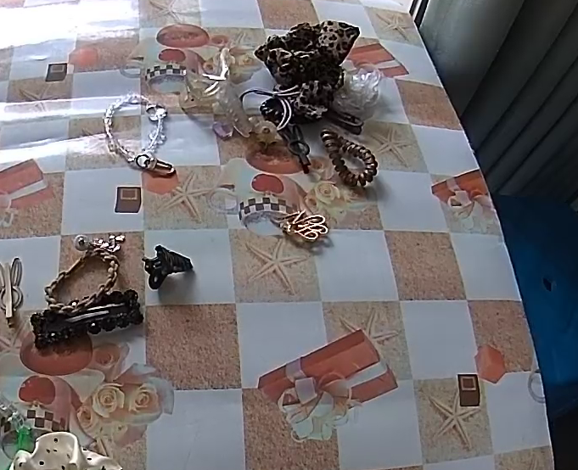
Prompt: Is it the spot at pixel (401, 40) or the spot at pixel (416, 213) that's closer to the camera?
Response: the spot at pixel (416, 213)

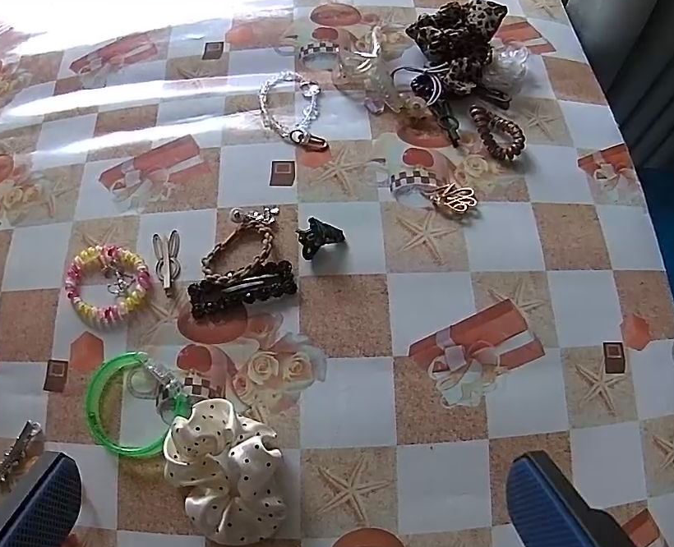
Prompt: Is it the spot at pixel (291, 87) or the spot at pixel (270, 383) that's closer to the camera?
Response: the spot at pixel (270, 383)

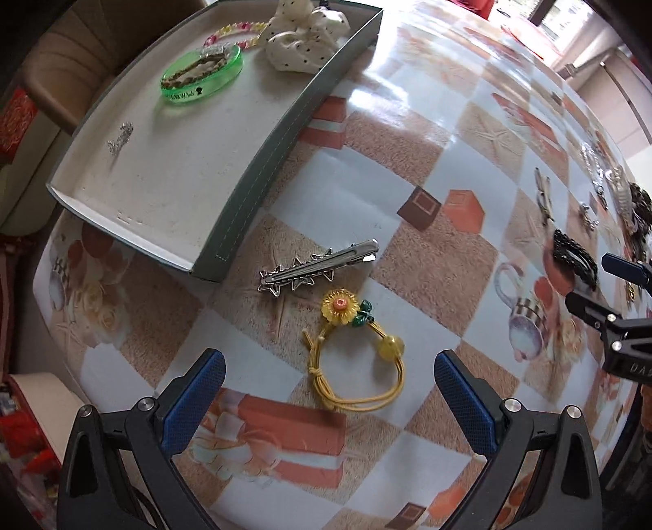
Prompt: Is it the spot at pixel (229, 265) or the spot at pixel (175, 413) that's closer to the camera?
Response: the spot at pixel (175, 413)

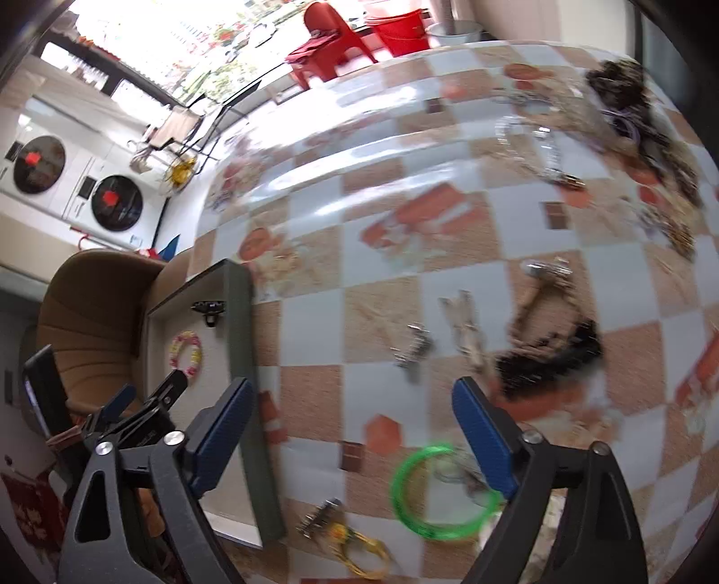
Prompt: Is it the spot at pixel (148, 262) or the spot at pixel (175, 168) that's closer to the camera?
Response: the spot at pixel (148, 262)

